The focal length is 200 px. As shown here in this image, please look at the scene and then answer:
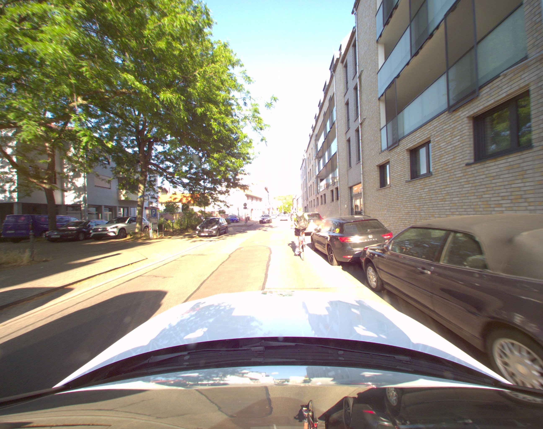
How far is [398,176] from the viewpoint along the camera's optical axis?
866cm

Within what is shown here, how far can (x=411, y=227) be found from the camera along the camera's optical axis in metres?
3.08

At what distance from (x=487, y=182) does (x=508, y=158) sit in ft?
2.17

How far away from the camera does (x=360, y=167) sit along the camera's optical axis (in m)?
13.2

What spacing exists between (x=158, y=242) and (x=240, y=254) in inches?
284

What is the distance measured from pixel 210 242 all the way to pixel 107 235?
302 inches

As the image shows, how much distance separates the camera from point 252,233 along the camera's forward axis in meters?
17.3

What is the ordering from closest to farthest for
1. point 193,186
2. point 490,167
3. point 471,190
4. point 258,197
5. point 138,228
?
point 490,167
point 471,190
point 138,228
point 193,186
point 258,197

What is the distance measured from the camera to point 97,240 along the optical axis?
14.2 m

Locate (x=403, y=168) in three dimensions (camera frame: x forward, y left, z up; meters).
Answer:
(8.31, -5.24, 1.82)

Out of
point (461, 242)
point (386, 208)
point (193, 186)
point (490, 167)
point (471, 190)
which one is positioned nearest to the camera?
point (461, 242)

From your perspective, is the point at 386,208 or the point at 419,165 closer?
the point at 419,165

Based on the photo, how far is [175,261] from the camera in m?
7.43

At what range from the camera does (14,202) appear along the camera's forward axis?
1630 centimetres

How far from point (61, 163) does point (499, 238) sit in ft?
96.9

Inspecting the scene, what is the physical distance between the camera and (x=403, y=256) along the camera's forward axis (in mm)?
3072

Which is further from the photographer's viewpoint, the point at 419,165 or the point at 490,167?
the point at 419,165

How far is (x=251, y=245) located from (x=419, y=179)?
7.71m

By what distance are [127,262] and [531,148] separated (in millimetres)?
11103

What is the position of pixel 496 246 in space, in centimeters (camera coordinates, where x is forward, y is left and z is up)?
(192, -209, -31)

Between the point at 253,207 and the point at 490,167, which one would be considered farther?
the point at 253,207

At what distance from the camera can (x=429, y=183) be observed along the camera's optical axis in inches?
268

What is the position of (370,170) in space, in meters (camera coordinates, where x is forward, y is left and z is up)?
(11.49, -5.38, 2.40)
